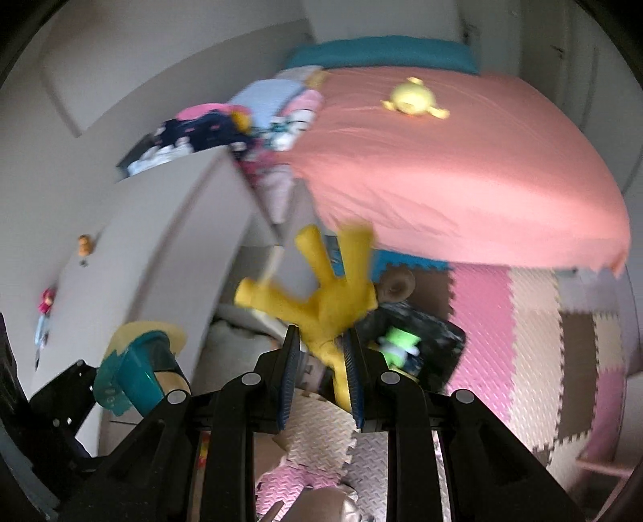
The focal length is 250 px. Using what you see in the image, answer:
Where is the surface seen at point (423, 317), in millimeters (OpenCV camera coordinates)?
(294, 132, 655)

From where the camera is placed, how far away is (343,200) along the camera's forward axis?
800 mm

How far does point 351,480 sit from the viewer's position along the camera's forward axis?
61.8cm

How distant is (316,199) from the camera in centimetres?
82.8

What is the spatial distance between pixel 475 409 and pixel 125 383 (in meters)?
0.19

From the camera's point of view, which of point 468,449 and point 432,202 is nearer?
point 468,449

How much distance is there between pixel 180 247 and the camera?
1.079ft

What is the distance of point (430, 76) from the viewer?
103.1 cm

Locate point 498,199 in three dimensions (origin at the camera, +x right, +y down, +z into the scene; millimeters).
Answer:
(561, -228, 607)

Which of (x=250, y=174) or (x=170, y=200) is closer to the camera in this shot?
(x=170, y=200)

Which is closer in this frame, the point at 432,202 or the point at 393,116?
the point at 432,202

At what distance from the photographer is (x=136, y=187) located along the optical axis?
0.43 metres

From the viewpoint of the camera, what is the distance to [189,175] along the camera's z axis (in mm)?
361

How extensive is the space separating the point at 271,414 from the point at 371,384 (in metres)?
0.04

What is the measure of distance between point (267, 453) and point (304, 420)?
18.6 centimetres

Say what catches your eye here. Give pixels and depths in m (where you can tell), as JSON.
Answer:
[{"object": "green toy", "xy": [399, 343], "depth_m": 0.754}, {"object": "yellow plush toy", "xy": [325, 304]}, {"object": "dark bin", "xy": [437, 341], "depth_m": 0.654}, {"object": "brown teddy", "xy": [396, 283]}]

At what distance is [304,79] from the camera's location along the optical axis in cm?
105.7

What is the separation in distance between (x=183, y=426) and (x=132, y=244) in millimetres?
375
